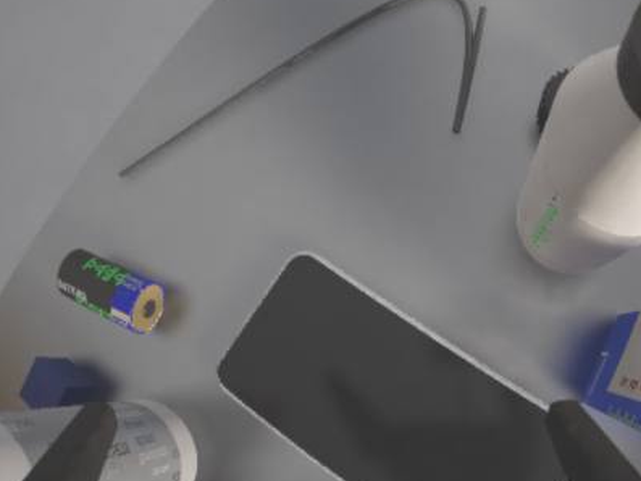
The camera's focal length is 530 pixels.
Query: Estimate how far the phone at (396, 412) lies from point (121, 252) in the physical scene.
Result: approximately 0.157 m
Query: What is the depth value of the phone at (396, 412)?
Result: approximately 0.207 m
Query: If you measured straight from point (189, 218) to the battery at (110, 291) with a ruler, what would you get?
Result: approximately 0.053 m
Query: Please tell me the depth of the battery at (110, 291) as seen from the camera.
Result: approximately 0.231 m
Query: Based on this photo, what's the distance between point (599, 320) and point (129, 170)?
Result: approximately 0.237 m
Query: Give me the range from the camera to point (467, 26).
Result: approximately 0.234 m
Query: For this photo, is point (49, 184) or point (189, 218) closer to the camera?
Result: point (189, 218)
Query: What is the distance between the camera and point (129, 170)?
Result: approximately 0.268 m
